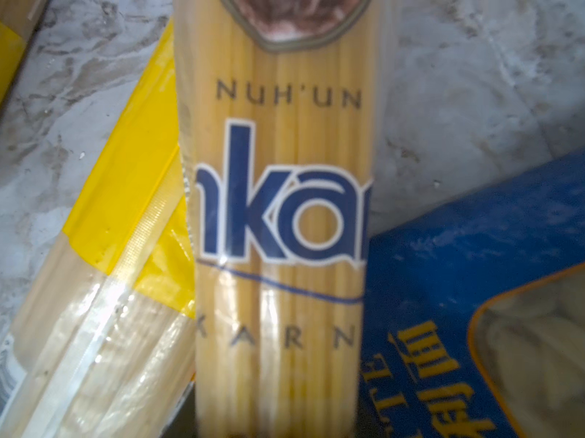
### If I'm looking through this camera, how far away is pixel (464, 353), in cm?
8.2 centimetres

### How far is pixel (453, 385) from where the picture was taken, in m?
0.083 metres

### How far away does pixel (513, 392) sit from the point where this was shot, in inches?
3.1 inches

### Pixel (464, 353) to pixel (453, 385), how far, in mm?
11 millimetres

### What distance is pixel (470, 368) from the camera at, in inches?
3.2 inches

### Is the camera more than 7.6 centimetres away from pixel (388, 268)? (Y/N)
Y

